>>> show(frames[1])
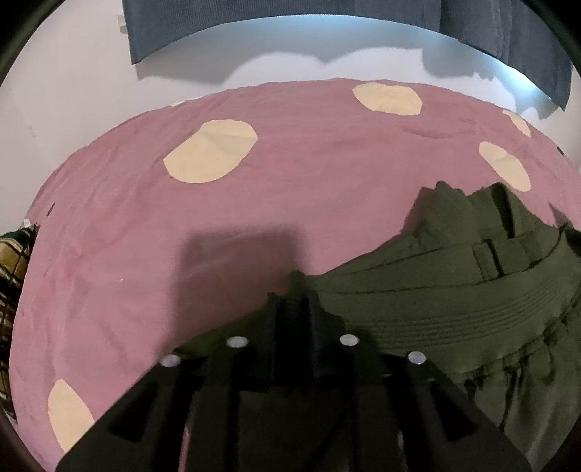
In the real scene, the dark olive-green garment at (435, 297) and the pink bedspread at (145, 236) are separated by 22.5 centimetres, point to point.
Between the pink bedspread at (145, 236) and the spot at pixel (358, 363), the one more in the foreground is the spot at pixel (358, 363).
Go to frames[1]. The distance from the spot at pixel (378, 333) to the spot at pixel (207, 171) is 19.3 centimetres.
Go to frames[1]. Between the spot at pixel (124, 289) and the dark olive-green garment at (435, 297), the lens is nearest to the dark olive-green garment at (435, 297).
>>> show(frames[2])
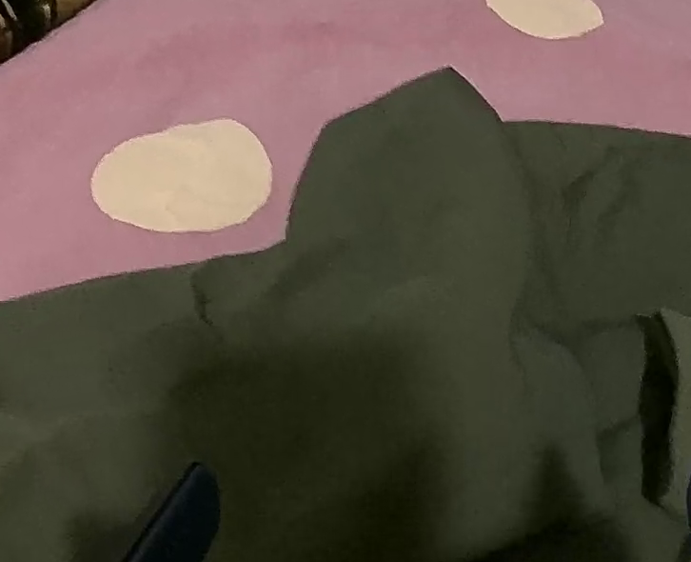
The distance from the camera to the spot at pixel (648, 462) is 18.1 centimetres.
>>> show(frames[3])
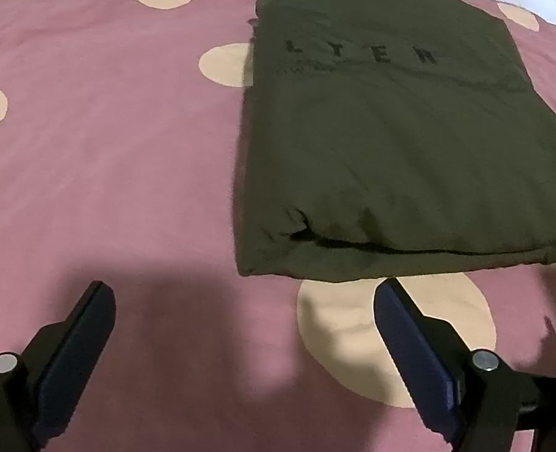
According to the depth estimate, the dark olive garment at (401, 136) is 19.8 centimetres from the camera.
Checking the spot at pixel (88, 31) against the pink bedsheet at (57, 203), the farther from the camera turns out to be the spot at pixel (88, 31).
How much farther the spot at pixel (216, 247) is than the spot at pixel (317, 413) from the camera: 5.2 centimetres.
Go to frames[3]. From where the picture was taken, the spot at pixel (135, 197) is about 21.9 centimetres away.
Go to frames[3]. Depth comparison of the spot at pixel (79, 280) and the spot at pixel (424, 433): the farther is the spot at pixel (79, 280).
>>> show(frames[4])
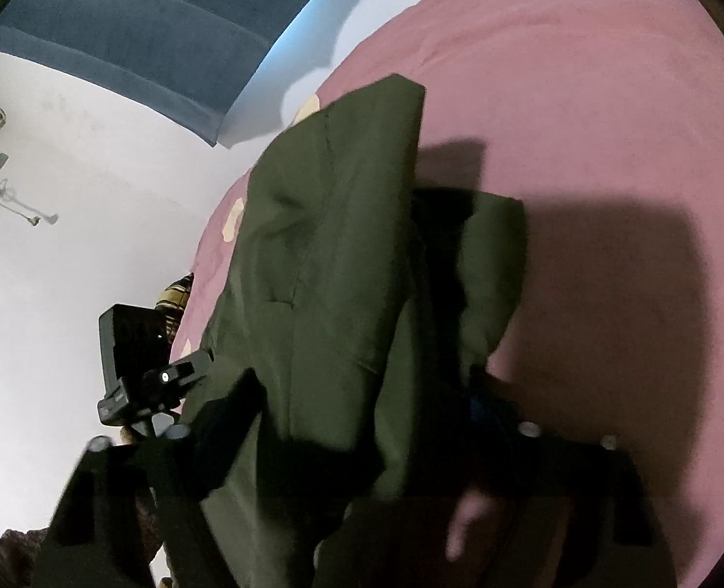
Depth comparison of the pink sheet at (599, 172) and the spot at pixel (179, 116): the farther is the spot at pixel (179, 116).
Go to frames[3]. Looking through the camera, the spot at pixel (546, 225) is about 18.9 centimetres away.
